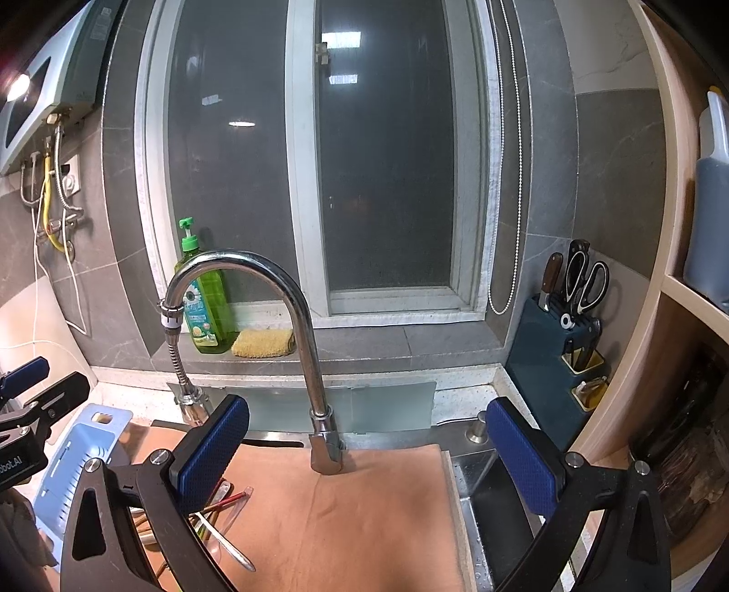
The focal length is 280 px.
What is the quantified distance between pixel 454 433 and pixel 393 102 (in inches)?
25.38

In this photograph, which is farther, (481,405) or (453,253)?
(453,253)

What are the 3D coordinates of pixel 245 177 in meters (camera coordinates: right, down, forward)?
(-0.243, -0.278, 0.479)

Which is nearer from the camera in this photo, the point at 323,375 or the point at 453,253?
the point at 323,375

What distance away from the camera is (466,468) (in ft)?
1.278

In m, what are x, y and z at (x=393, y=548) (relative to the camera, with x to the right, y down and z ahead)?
(0.033, 0.283, 0.255)

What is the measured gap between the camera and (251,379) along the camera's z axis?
1.736 feet

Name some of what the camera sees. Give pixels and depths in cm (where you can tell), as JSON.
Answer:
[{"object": "blue board", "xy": [78, 456]}, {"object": "blue knife block", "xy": [565, 346], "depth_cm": 35.9}, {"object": "mat", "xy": [365, 515], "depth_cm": 30.0}]

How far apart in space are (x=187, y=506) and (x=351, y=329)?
567 millimetres

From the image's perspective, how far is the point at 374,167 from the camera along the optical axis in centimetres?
50.2

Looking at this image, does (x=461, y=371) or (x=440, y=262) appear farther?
(x=440, y=262)

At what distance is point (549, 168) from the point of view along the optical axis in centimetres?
36.4

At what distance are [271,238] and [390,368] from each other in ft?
1.172

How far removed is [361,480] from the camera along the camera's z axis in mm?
352

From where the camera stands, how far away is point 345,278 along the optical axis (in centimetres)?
61.1

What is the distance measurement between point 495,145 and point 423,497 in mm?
634

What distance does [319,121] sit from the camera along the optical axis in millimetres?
439

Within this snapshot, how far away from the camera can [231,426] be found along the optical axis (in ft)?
0.306
